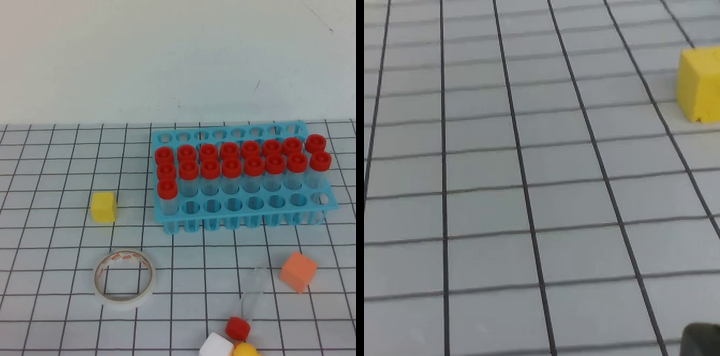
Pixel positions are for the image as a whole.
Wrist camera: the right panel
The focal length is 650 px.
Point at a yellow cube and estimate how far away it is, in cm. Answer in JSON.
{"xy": [715, 83], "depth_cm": 44.4}
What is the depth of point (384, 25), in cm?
64.1
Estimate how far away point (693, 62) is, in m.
0.454
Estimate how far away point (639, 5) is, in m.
0.631
